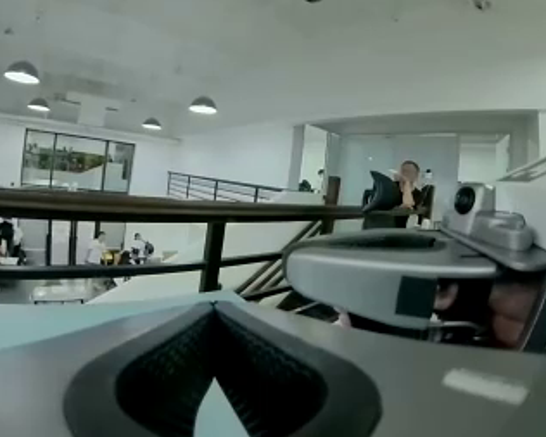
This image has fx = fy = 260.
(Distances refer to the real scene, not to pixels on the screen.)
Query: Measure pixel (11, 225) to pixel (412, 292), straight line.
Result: About 8.59 m.
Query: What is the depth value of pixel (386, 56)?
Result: About 3.34 m.
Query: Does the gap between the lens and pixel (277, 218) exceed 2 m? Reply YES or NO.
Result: NO.
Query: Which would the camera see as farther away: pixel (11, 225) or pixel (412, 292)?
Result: Pixel (11, 225).
